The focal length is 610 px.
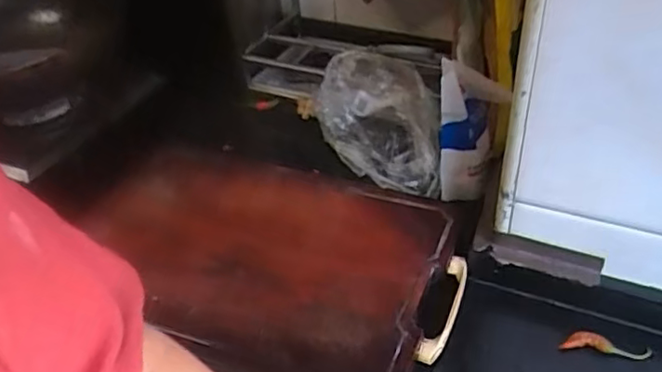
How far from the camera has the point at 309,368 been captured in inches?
20.42

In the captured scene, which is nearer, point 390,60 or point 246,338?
point 246,338

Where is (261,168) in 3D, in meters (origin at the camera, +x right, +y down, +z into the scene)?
(-0.084, -0.021, 0.756)

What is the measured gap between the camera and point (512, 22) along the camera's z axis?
0.612 m

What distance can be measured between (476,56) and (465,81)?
0.086 meters

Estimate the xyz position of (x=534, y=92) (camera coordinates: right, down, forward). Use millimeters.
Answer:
(158, -73, 469)

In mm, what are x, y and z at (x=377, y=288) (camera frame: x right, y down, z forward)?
(43, 96, 567)

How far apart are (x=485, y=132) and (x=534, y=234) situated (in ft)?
0.559

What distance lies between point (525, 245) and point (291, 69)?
1.426 feet

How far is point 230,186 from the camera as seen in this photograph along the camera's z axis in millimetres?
720

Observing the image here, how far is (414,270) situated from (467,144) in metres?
0.159

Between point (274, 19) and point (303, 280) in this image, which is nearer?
point (303, 280)

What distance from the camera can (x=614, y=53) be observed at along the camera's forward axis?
0.417 m

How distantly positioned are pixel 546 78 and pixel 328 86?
365 millimetres

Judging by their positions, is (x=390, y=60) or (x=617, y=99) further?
(x=390, y=60)

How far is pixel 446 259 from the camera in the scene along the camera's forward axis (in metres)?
0.597

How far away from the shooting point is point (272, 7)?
106.2 centimetres

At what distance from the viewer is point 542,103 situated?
18.68 inches

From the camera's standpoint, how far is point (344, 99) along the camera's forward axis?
0.774 m

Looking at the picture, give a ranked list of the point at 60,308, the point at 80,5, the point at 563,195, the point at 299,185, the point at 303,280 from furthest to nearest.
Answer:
the point at 80,5
the point at 299,185
the point at 303,280
the point at 563,195
the point at 60,308

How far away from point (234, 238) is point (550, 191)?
1.044 feet

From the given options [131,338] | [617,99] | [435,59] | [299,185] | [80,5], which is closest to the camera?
[131,338]

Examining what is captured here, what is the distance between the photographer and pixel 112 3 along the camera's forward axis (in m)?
0.978
